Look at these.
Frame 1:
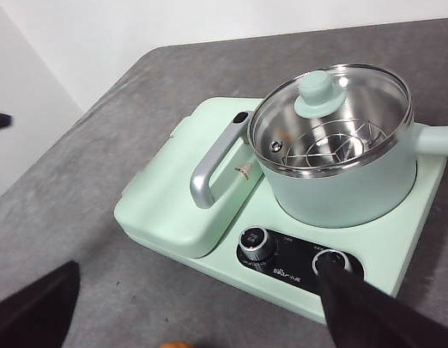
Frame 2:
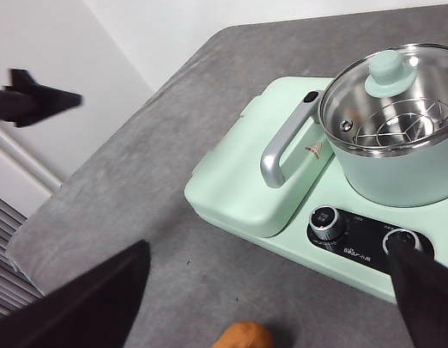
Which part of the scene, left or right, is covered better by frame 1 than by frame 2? right
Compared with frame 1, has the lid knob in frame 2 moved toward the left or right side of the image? right
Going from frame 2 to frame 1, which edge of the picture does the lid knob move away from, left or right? right
